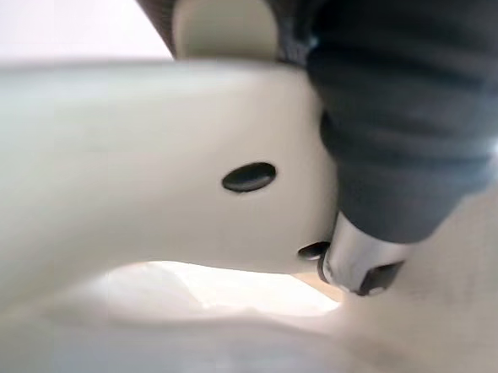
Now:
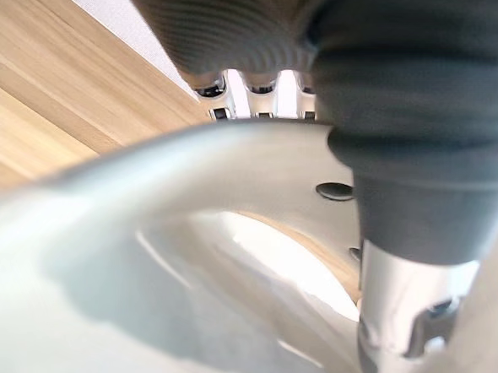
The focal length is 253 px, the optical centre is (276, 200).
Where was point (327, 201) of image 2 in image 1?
moved
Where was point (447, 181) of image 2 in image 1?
moved
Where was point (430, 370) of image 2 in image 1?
moved
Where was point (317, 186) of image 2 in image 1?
moved
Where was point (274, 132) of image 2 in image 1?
moved
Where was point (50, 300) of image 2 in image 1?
out of view
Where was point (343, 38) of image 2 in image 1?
on the gripper
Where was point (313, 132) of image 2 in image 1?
moved
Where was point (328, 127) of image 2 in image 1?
on the gripper
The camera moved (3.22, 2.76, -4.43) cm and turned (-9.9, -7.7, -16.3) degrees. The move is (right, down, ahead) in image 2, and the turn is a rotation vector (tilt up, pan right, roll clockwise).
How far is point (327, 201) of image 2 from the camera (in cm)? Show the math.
Same point in image 1: it moved, so can't triangulate
Depth by eye ~ 7.9 cm
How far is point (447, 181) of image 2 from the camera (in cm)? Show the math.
Same point in image 1: it moved, so can't triangulate
Depth by eye ~ 4.2 cm
